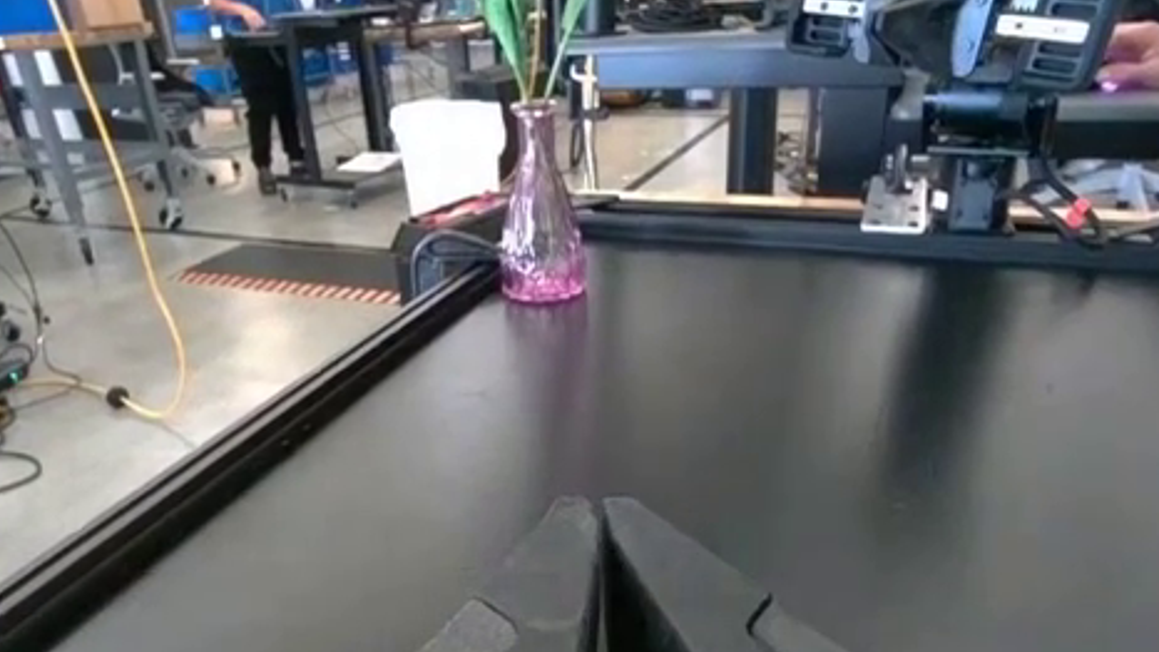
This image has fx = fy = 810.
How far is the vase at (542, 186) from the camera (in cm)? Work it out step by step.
True size ≈ 14.2 cm
Edge pixels: (542, 103), (542, 302)
Size in pixels = 302 - 103 = 199 px
Distance = focal length × true size / size in pixels = 810 × 14.2 / 199 = 57.8 cm
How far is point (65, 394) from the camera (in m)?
2.51
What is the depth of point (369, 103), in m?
4.58
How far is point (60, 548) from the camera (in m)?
0.36
